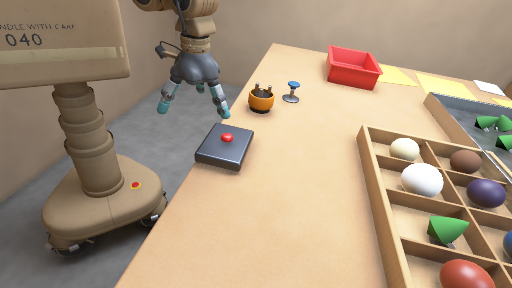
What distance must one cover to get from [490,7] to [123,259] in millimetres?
3143

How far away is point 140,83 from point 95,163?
1.474 metres

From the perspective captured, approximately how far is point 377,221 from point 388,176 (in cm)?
18.6

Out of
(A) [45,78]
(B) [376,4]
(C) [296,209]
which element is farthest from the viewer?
(B) [376,4]

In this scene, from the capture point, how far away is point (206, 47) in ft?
1.648

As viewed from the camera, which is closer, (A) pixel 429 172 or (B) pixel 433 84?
(A) pixel 429 172

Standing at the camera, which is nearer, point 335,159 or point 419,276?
point 419,276

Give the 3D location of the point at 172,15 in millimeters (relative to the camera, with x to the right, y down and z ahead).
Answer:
(-858, -1321, 2549)

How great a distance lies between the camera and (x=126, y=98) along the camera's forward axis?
2.135 meters

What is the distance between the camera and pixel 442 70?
234.8 cm

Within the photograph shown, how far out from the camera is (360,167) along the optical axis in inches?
27.33

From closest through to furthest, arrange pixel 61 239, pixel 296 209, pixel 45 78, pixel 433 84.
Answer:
1. pixel 296 209
2. pixel 45 78
3. pixel 61 239
4. pixel 433 84

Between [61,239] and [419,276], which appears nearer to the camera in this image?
[419,276]

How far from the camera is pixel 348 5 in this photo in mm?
2212

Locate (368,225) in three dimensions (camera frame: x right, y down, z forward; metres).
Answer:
(0.243, 0.176, 0.536)

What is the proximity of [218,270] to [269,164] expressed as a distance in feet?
0.988

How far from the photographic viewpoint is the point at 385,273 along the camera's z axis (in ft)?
1.463

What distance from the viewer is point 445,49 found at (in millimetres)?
2247

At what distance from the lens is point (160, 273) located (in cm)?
40.3

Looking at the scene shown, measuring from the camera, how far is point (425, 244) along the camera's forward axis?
45.5 centimetres

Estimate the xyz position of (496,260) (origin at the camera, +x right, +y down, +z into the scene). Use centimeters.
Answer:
(43.4, 21.0, 44.7)

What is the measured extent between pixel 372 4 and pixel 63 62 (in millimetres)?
2365

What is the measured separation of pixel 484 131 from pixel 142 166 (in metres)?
1.536
